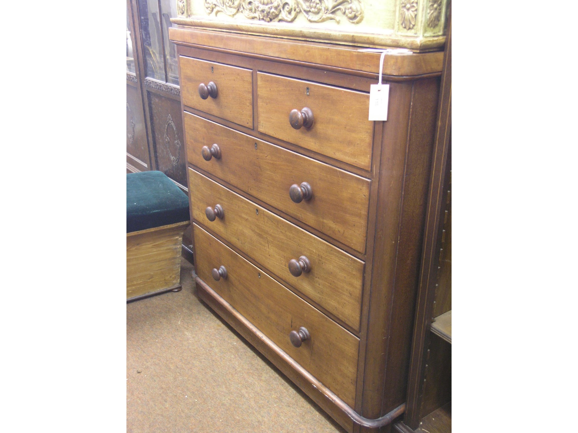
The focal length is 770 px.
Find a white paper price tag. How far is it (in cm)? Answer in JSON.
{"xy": [380, 88], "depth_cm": 173.8}
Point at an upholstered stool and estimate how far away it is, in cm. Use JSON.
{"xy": [153, 234], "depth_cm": 274.0}
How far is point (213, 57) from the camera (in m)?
2.247
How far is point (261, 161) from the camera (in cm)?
217.7
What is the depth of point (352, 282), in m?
1.972
